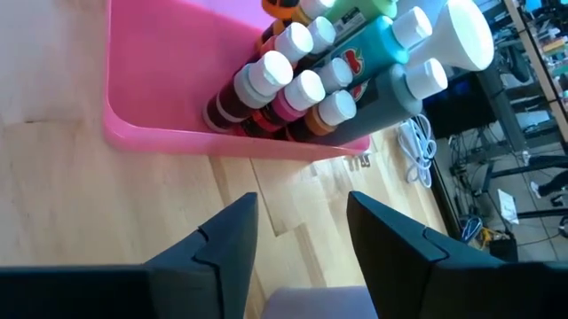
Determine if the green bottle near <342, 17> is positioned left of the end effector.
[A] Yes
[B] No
B
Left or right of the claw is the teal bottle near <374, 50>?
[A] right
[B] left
A
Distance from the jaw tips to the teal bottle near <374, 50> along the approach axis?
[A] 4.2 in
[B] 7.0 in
B
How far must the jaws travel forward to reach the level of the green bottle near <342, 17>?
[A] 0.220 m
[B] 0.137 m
A
